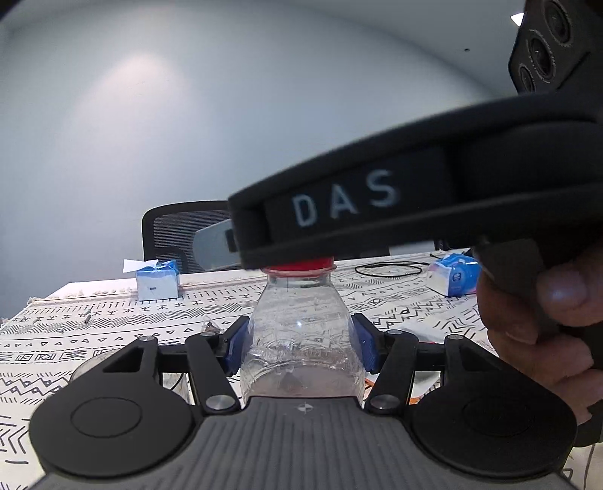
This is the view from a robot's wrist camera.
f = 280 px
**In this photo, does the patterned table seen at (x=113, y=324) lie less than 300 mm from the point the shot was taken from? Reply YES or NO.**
NO

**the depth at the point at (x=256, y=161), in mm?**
1530 mm

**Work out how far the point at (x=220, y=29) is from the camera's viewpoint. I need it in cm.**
122.8 cm

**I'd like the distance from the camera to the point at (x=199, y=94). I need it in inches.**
50.9 in

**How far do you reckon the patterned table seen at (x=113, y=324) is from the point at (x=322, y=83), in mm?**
1786 mm

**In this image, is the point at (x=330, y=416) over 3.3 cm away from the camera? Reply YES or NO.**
YES

